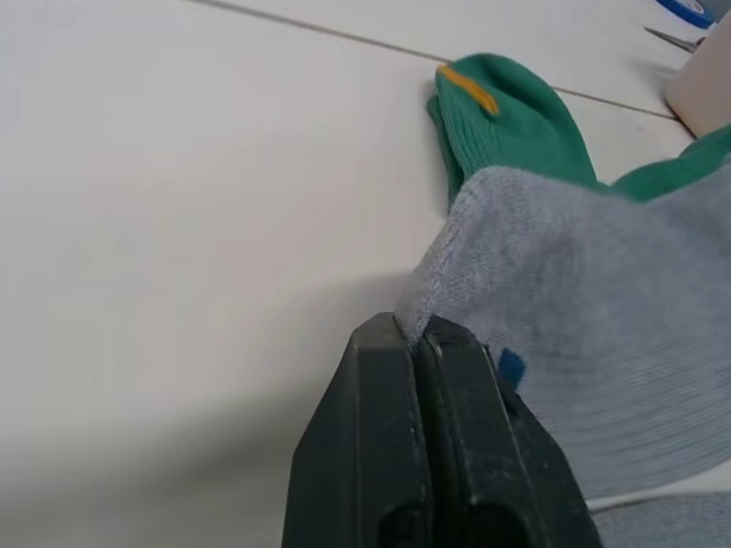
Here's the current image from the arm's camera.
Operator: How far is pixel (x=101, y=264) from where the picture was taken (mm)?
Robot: 139mm
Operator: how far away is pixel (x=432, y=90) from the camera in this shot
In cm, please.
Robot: 27cm
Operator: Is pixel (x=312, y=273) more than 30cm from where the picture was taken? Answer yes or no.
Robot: no
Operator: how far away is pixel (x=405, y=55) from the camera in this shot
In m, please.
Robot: 0.28m
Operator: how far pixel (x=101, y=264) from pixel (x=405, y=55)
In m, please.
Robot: 0.20m
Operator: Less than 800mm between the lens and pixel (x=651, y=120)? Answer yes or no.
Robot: yes
